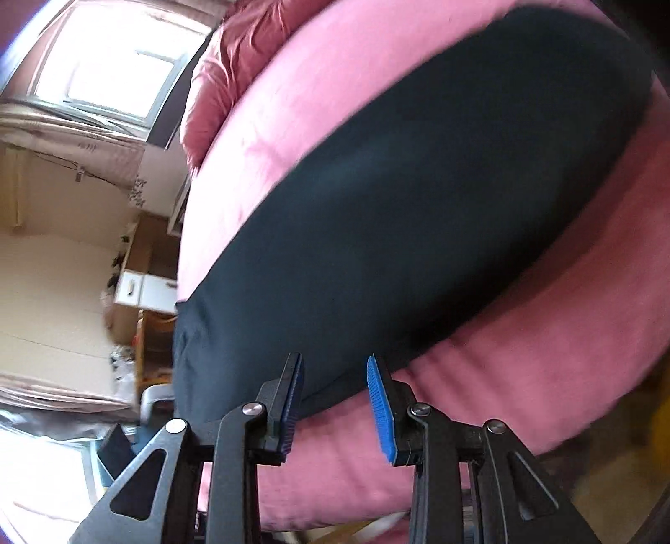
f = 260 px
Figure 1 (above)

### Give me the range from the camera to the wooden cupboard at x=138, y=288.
142.2 centimeters

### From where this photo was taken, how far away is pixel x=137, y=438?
95.8 centimeters

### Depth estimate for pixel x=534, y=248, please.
9.3 centimeters

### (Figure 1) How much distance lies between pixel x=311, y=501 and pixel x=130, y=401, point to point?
147.5 centimeters

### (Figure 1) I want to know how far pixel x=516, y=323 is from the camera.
9.6 centimeters

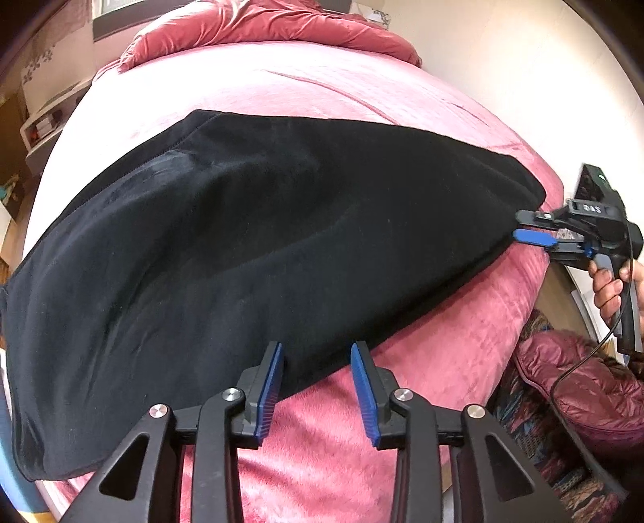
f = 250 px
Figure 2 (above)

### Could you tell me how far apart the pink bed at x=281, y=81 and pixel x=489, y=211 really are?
42.6 centimeters

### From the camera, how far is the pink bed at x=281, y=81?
35.7 centimeters

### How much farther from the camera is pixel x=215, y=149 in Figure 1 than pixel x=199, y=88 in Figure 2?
44.5 centimeters

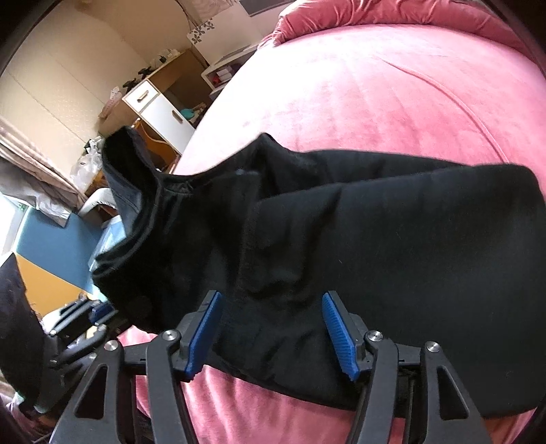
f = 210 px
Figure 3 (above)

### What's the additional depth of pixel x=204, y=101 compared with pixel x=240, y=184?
152.6 centimeters

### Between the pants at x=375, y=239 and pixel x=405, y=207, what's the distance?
3.0 centimeters

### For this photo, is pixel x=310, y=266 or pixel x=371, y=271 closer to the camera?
pixel x=371, y=271

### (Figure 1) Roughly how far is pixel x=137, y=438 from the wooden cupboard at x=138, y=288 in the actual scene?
100.2 centimeters

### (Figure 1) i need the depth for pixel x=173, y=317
153.0 centimeters

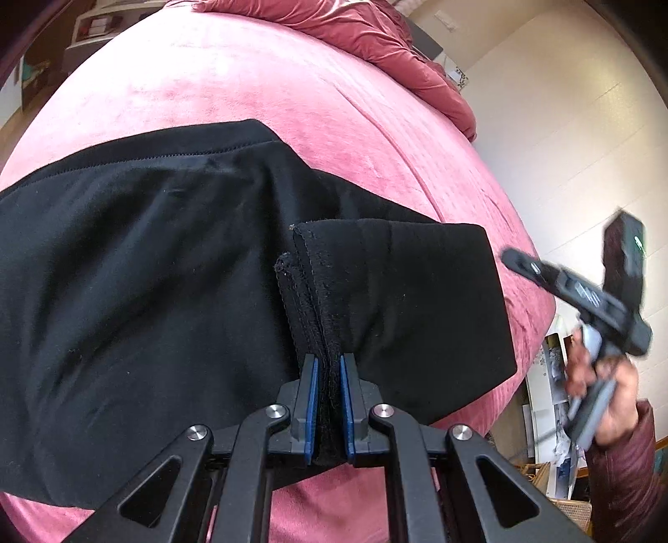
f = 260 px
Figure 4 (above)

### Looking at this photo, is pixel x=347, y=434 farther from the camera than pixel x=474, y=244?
no

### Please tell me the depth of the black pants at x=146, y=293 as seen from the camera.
10.6 centimeters

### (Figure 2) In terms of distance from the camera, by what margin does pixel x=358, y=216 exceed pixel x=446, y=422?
12.9 centimeters

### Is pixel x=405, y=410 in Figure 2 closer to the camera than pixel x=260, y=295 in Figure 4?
yes

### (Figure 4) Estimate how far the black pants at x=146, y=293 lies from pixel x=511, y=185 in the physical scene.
211.5 centimeters

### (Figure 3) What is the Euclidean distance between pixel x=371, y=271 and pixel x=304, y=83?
37.4 centimeters

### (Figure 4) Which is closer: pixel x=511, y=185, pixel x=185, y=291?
pixel x=185, y=291

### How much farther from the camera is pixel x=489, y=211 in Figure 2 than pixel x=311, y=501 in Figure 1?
7.7 centimeters

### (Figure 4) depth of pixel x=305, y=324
12.7 centimeters

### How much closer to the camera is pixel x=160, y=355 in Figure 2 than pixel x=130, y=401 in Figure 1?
88.8 centimeters

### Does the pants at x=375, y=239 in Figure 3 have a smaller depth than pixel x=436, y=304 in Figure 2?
yes

